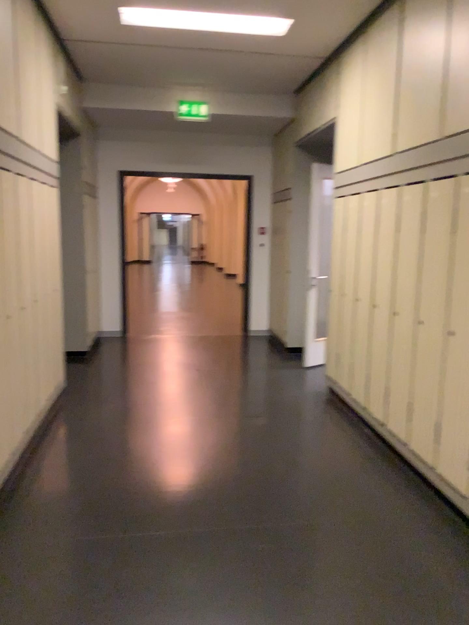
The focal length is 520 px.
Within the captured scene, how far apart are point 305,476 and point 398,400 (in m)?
0.75

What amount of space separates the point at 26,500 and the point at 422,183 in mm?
2859

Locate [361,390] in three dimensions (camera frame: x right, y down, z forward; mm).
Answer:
(934, 621, 3766)

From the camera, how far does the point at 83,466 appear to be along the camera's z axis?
3170mm

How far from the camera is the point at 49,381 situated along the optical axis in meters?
3.62

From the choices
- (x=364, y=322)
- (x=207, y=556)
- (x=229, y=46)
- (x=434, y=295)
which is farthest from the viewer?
(x=229, y=46)

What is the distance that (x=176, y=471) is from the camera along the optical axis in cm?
314

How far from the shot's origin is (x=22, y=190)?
10.4 feet

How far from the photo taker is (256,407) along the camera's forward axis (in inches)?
170

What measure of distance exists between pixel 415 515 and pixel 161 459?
5.06 feet

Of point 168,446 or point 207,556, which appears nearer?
point 207,556

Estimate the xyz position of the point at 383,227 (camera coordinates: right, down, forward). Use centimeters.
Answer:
(101, -53, 348)

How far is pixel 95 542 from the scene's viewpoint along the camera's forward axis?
2410 millimetres

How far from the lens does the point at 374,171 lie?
354 centimetres

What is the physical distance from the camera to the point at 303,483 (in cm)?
302

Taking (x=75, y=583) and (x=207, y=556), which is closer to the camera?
(x=75, y=583)

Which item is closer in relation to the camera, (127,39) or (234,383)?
(127,39)

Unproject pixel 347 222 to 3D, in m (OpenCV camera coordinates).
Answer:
(0.86, -0.64, 3.94)

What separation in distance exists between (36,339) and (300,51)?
10.0 ft

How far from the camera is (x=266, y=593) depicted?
82.7 inches

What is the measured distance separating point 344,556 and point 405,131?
7.80 feet

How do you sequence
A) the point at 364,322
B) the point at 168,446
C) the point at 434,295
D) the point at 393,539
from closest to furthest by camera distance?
the point at 393,539, the point at 434,295, the point at 168,446, the point at 364,322

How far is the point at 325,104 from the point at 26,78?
260 cm
